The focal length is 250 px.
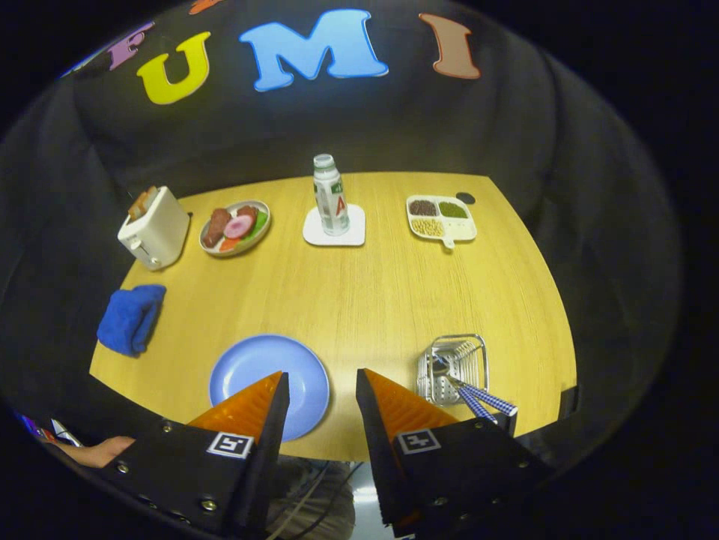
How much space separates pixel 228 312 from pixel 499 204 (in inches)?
30.56

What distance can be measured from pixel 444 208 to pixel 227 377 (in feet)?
2.051

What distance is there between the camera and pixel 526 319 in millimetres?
395

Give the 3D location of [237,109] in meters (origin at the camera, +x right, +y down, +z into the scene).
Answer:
(-0.314, -0.529, 0.482)

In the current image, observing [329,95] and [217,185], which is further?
[217,185]

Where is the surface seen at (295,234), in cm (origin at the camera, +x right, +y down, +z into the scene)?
(-15.0, -9.9, 56.5)

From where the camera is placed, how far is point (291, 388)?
0.326 meters

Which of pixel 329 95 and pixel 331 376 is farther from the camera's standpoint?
pixel 329 95

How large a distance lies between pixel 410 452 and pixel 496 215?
2.251 feet

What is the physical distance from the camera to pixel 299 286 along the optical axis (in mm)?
467

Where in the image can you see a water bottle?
[329, 195]

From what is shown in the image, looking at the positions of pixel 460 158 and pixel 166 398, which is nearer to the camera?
pixel 166 398

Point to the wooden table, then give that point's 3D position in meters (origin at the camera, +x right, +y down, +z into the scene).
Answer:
(362, 300), at (0.007, 0.063, 0.446)

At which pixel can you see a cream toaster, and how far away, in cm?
(154, 226), 43.2 cm

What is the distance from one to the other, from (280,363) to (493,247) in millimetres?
523

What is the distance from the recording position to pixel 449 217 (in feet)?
1.820

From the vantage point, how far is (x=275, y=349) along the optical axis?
14.58 inches

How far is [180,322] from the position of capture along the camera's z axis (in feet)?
1.327

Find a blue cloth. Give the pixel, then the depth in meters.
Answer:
(130,319), 0.330 meters

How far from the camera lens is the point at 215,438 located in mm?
55

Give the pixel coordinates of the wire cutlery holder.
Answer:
(454, 366)

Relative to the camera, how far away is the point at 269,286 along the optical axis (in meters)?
0.468

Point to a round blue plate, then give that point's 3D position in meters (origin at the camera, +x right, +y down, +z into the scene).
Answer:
(257, 367), at (-0.162, 0.184, 0.346)
